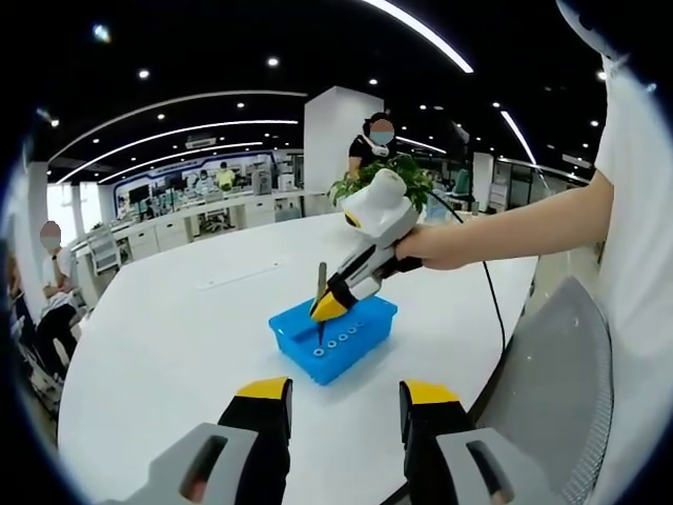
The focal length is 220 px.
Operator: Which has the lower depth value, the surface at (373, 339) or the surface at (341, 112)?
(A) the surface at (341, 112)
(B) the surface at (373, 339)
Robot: (B)
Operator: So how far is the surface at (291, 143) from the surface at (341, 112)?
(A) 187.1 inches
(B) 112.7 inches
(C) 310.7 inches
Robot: (B)
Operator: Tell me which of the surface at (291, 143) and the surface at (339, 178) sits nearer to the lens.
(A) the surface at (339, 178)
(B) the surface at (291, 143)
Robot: (A)
